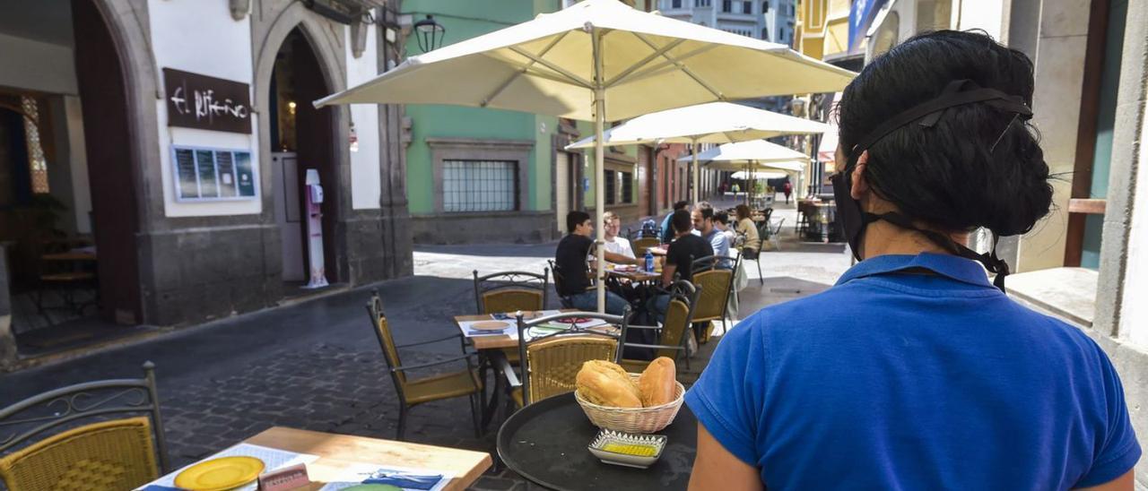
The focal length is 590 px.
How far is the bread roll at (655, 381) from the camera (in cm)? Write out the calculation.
Opposite edges: (658, 357), (658, 405)
Physical size ≈ 17.3 cm
Size in the image = 405 - 357 = 48 px
Depth = focal length · physical size / size in the image = 590 · 17.3 / 48 = 212.6 cm
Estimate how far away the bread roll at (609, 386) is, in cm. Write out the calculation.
Opposite edges: (575, 383), (639, 390)
Physical size ≈ 22.6 cm
Size in the image = √((639 - 575)² + (390 - 383)²) = 64 px
Depth = focal length · physical size / size in the image = 590 · 22.6 / 64 = 208.3 cm
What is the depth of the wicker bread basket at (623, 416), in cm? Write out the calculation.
Opposite edges: (575, 400), (685, 391)
Physical size ≈ 37.8 cm
Size in the image = √((685 - 575)² + (400 - 391)²) = 110 px
Depth = focal length · physical size / size in the image = 590 · 37.8 / 110 = 202.7 cm
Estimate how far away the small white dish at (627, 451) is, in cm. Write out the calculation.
Opposite edges: (588, 446), (662, 452)
Physical size ≈ 23.9 cm
Size in the image = √((662 - 588)² + (452 - 446)²) = 74 px
Depth = focal length · physical size / size in the image = 590 · 23.9 / 74 = 190.6 cm
